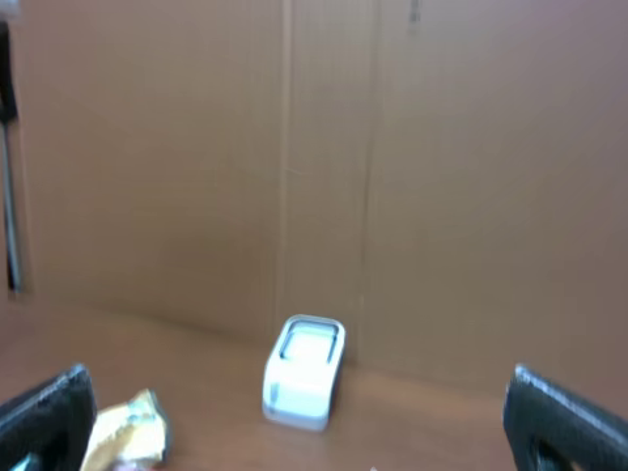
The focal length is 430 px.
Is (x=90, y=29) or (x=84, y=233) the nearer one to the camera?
(x=90, y=29)

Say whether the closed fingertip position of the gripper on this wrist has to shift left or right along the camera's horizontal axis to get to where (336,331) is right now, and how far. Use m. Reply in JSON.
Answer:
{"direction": "right", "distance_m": 0.036}

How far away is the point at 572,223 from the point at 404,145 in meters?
0.236

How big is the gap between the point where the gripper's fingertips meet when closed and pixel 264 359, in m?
0.630

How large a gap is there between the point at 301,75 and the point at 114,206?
1.479 ft

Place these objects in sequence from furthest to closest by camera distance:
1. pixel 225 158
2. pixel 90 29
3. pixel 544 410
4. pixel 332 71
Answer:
pixel 90 29 → pixel 225 158 → pixel 332 71 → pixel 544 410

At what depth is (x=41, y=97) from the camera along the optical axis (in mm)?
833

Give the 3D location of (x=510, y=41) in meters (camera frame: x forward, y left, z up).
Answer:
(0.538, -0.247, 0.244)

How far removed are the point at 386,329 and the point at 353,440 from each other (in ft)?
0.641

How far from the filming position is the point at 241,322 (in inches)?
29.72

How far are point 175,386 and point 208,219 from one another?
0.284 metres

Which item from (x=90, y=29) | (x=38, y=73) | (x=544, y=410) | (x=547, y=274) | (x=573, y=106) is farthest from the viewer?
(x=38, y=73)

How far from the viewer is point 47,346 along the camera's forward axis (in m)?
0.704

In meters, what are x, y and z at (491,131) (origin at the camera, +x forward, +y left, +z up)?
(0.565, -0.232, 0.137)

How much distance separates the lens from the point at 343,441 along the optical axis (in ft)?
1.652

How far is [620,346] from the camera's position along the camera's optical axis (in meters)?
0.556

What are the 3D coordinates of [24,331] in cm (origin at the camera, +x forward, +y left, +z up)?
(75.1, 53.1, -17.6)

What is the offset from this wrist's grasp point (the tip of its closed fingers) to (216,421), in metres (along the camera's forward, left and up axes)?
(0.432, 0.118, -0.200)

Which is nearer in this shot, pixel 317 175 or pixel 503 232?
pixel 503 232

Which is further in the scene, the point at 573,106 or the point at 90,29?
the point at 90,29

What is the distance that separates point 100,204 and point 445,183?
65.2 cm

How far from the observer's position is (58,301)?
2.970 feet

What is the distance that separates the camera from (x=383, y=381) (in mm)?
644

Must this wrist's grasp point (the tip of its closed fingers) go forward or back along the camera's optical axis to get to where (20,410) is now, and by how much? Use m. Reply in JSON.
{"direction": "back", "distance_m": 0.026}

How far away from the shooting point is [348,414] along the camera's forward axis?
0.557 m

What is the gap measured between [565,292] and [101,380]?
2.155ft

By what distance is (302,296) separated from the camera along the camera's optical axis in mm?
703
